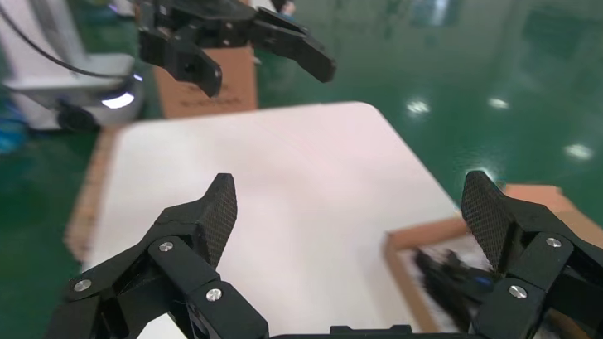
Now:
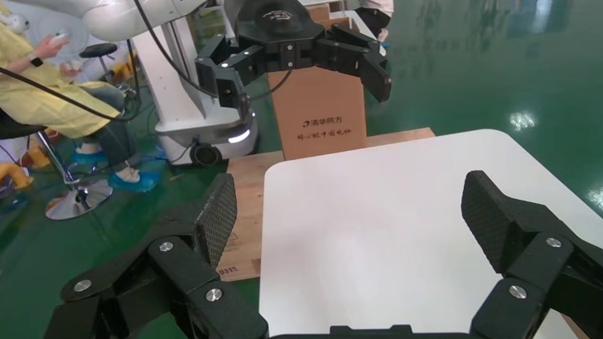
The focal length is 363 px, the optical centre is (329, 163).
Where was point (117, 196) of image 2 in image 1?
out of view
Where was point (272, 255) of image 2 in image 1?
[106, 224]
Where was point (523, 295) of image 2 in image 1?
on the gripper
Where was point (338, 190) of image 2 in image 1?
[197, 156]
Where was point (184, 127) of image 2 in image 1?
[46, 85]
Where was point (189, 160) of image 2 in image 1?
[55, 125]
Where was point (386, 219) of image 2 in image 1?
[244, 187]
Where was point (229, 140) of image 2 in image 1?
[105, 104]
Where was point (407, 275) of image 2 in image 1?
[255, 243]
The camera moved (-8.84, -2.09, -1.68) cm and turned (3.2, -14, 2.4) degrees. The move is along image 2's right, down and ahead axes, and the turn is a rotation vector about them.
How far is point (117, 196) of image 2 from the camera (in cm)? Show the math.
In image 1: out of view, so can't triangulate
Depth ≈ 210.7 cm
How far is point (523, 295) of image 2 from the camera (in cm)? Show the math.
In image 1: it moves with the camera, so can't triangulate
Depth ≈ 7.8 cm
